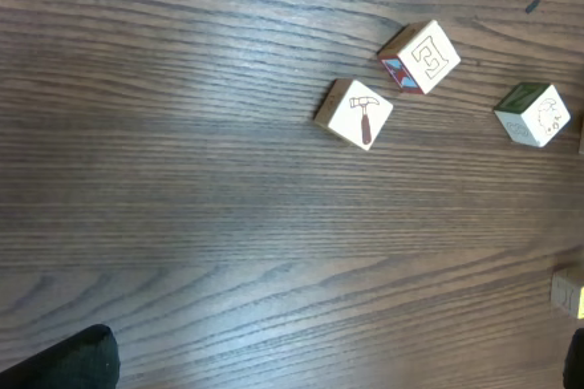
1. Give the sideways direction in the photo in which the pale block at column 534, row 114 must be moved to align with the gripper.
Left
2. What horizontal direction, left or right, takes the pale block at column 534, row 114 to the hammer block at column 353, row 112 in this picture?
Left
